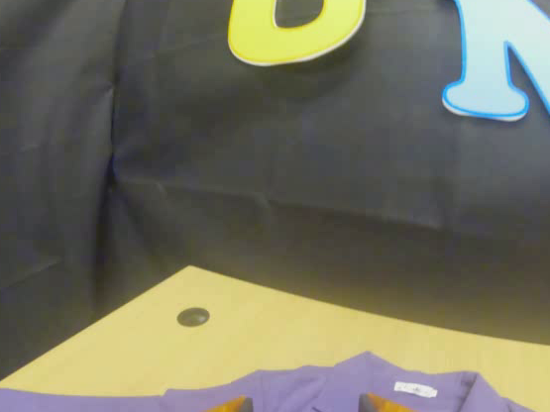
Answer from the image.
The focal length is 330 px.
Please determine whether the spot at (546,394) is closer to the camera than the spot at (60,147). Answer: yep
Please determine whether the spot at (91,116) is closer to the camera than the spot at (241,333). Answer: nope
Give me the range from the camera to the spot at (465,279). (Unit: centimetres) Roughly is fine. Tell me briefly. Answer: Maybe 38 cm.
